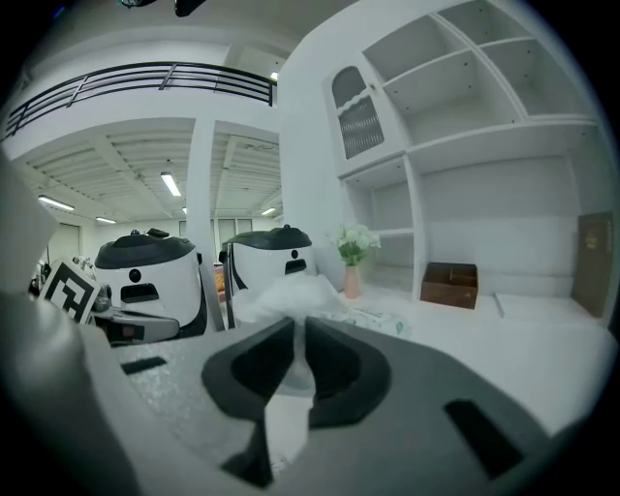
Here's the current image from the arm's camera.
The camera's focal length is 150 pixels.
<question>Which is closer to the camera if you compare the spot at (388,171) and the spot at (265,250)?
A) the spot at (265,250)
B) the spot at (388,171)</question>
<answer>B)</answer>
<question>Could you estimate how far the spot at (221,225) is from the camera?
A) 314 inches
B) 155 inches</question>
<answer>B)</answer>
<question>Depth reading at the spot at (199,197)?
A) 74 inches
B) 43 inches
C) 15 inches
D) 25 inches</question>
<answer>B)</answer>
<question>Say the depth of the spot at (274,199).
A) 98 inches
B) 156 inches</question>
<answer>B)</answer>
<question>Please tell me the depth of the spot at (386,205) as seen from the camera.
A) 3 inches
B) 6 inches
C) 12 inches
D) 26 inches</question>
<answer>D)</answer>
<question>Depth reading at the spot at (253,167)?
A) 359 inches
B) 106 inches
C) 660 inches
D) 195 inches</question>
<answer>B)</answer>
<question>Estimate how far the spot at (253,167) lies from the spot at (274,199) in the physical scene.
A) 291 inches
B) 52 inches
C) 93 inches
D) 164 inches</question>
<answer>B)</answer>
